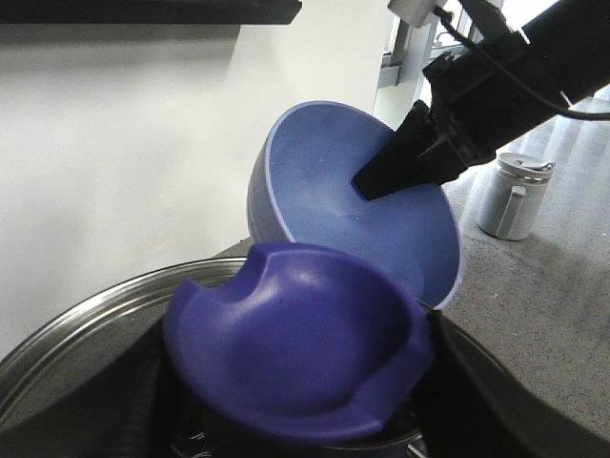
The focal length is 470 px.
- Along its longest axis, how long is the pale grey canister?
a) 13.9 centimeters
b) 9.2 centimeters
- a) 13.9 centimeters
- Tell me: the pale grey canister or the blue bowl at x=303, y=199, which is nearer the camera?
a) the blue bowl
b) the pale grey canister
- a) the blue bowl
